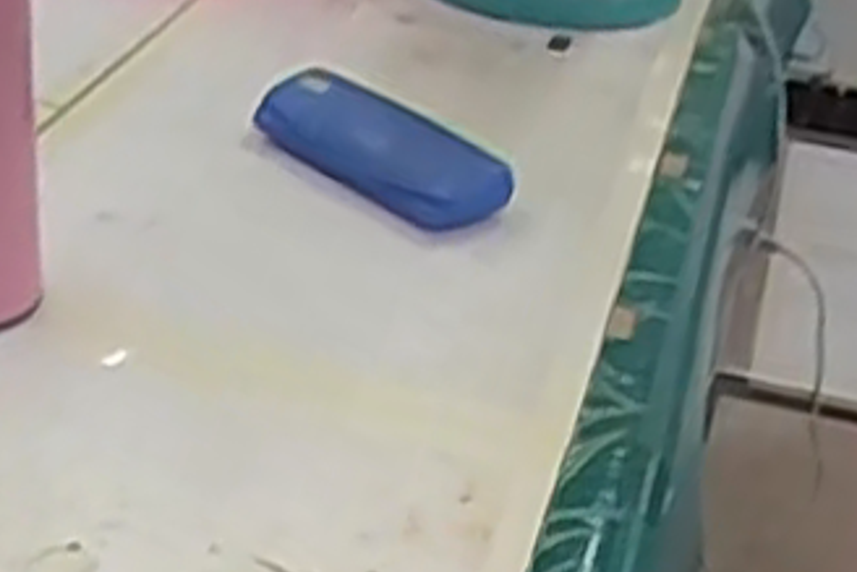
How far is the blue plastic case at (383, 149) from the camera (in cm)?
84.7
